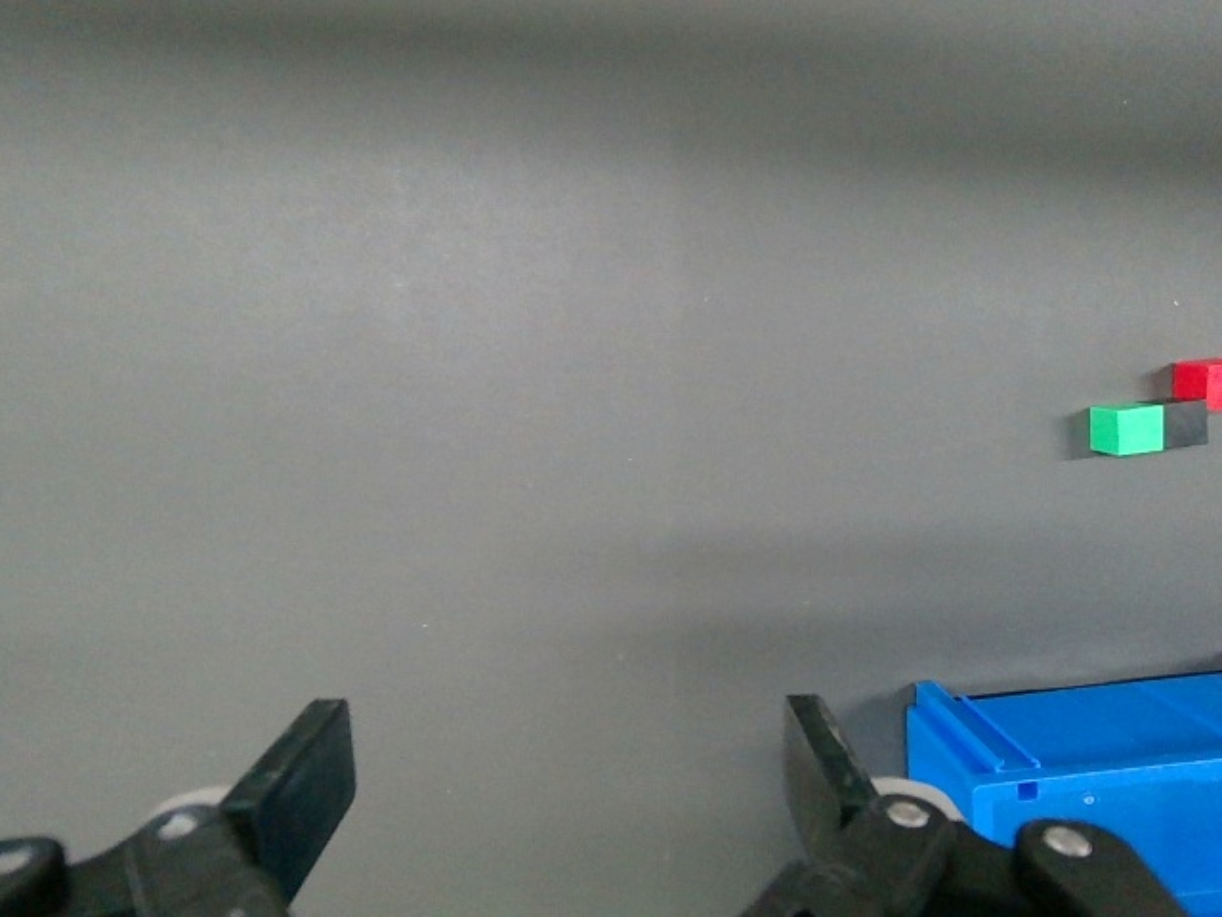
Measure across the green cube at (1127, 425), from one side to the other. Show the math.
Actual size ≈ 3.9 cm
Edge pixels: (1127, 404), (1127, 455)
Size in pixels = 455 − 404 = 51 px
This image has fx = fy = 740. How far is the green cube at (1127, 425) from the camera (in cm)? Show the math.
Distance from the camera = focal length × actual size ÷ size in pixels = 740 × 3.9 ÷ 51 = 56.6 cm
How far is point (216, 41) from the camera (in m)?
0.53
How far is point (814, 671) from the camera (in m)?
0.61
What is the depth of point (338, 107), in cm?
53.5
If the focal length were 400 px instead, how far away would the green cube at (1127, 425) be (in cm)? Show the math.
Distance from the camera = focal length × actual size ÷ size in pixels = 400 × 3.9 ÷ 51 = 30.6 cm
